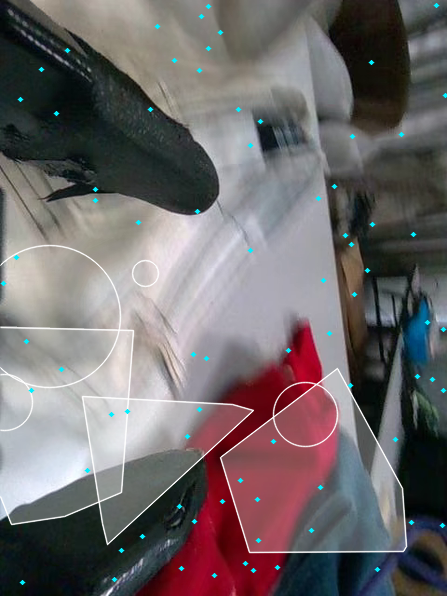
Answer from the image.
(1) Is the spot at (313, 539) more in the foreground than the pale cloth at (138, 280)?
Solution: No.
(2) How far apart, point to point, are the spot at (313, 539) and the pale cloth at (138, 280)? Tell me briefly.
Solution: Best guess: 0.273 m.
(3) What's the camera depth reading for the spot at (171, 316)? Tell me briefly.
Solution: Roughly 0.192 m.
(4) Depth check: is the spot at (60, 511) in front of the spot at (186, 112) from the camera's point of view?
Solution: Yes.
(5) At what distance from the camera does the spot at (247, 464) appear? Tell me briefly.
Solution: Its depth is about 0.261 m.
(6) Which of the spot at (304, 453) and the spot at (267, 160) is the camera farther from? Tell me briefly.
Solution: The spot at (304, 453) is the more distant one.
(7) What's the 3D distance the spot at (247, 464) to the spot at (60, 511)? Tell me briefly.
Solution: Around 0.206 m.
